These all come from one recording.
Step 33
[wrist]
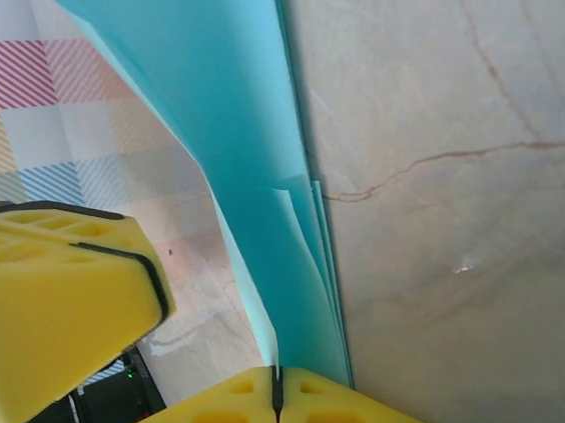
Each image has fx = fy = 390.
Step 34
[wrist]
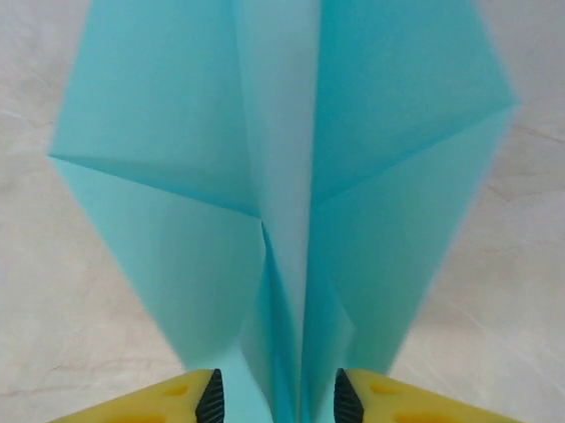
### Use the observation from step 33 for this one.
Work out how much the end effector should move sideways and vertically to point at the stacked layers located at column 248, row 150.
Left: 7 mm, up: 53 mm

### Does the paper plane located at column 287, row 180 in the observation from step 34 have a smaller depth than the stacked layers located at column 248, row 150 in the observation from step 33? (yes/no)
No

